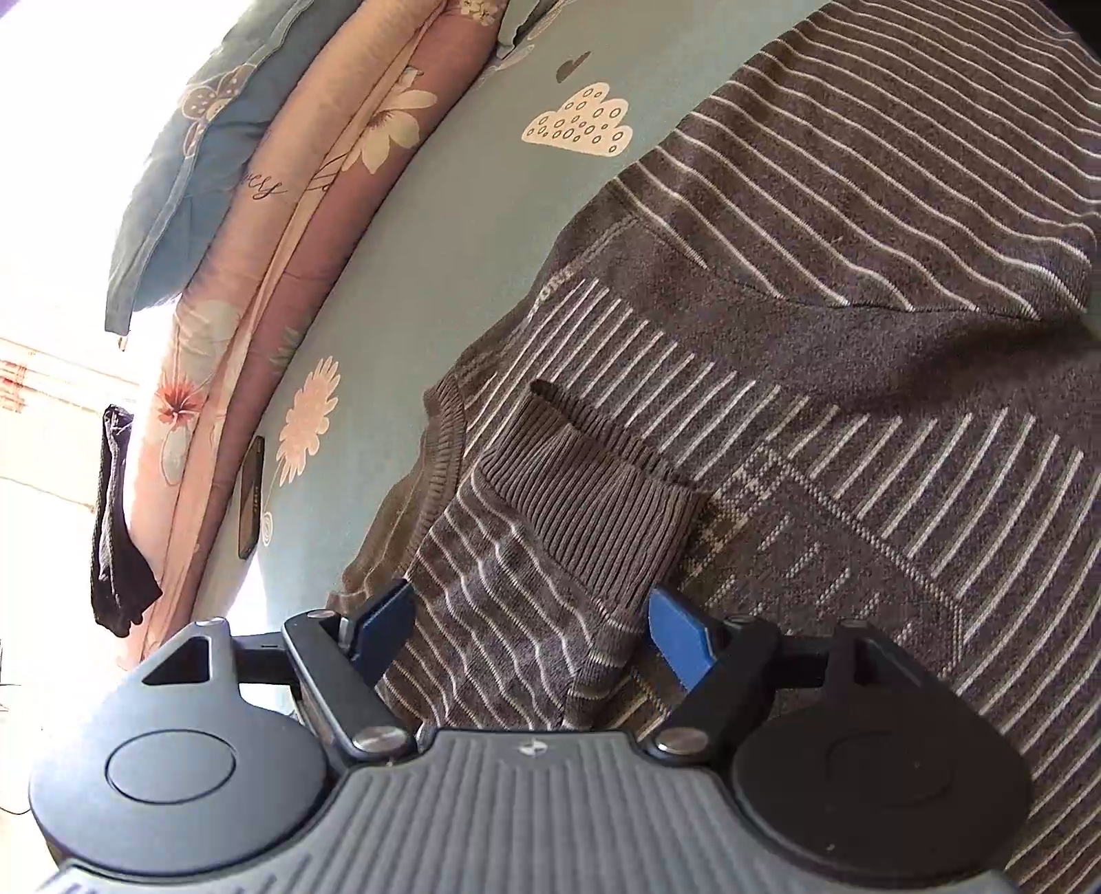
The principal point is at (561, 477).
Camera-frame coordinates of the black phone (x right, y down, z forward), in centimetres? (-37.6, -1.8, 61.5)
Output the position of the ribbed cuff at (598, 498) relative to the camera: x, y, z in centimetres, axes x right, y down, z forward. (2.4, 0.9, 19.7)
